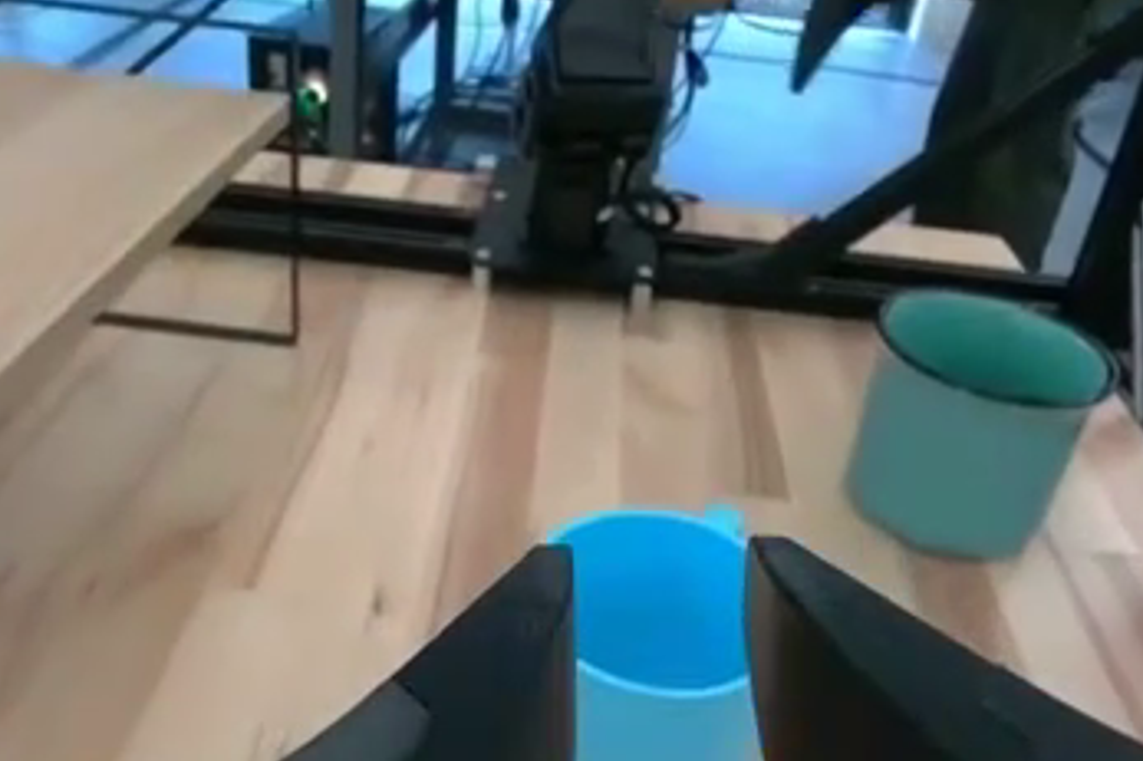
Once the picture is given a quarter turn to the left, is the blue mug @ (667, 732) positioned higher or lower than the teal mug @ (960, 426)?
lower
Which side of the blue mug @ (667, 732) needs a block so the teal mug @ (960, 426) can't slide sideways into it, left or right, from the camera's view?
right
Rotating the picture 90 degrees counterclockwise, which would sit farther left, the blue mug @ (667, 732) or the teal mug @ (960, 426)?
the teal mug
